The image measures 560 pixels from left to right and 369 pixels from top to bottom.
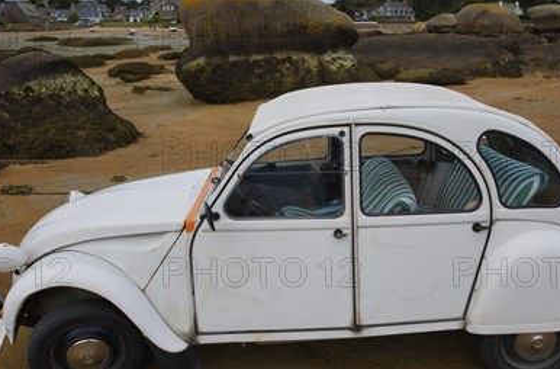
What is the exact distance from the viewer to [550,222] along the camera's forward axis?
3485mm

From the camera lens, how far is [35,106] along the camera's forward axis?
37.1 feet

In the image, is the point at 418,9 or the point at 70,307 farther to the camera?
the point at 418,9

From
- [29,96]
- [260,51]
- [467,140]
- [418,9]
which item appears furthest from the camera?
[418,9]

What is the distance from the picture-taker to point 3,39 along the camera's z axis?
1833 inches

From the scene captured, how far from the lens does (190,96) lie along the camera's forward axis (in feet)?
59.2

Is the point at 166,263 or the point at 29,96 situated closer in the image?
the point at 166,263

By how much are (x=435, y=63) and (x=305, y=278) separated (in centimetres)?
1881

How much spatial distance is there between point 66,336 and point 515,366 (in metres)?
2.91

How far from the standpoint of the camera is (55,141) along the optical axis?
10921mm

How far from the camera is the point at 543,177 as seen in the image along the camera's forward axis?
3.51 m

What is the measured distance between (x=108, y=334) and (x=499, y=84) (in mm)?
17695

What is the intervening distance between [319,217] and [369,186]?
37cm

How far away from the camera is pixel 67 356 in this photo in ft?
12.2

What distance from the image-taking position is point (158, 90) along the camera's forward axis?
19428mm

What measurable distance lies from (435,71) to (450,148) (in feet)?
55.5

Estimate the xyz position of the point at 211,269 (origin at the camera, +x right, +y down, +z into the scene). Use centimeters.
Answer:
(-42, 51, 352)

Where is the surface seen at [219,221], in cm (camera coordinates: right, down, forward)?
(-35, 22, 344)

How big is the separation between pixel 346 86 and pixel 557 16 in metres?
32.4

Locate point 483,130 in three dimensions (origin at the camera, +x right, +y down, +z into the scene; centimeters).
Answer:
(123, -33, 343)

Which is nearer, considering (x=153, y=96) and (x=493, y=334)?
(x=493, y=334)

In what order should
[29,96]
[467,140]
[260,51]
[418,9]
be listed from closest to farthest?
1. [467,140]
2. [29,96]
3. [260,51]
4. [418,9]

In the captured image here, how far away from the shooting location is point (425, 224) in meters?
3.42
